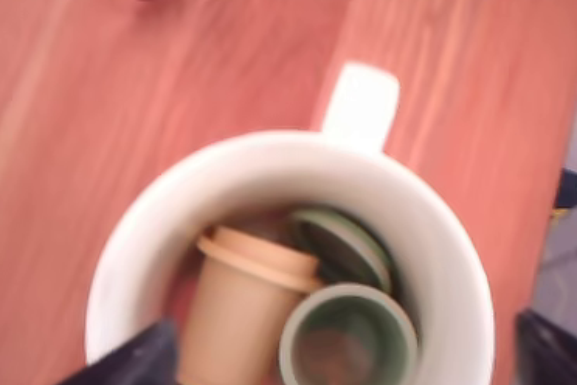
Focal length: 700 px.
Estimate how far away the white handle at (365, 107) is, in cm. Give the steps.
Actual size ≈ 1.6 cm
Edges: (330, 96), (393, 117)
Size in the image = √((393 - 330)² + (117 - 96)²) = 66 px
Depth = focal length × actual size / size in the image = 700 × 1.6 / 66 = 17.0 cm
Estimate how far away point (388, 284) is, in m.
0.19
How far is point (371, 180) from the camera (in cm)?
15.7
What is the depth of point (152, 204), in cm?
14.2
